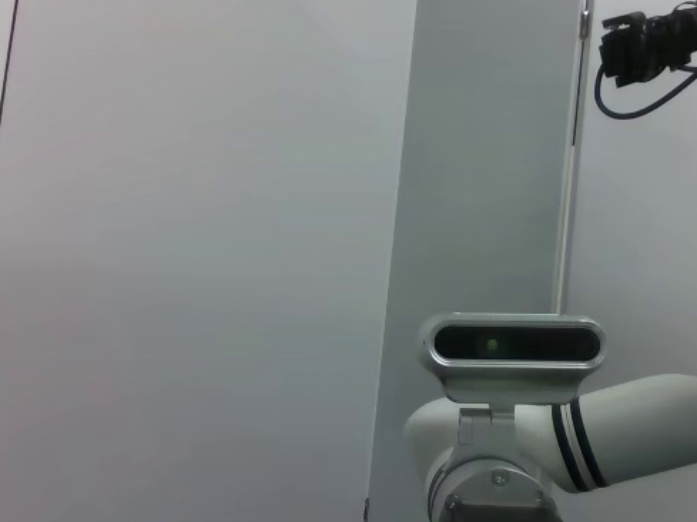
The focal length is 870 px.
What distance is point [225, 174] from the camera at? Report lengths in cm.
87.8 cm
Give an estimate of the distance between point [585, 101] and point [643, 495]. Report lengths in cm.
61.6 cm
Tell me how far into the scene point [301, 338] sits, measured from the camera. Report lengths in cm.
86.3 cm
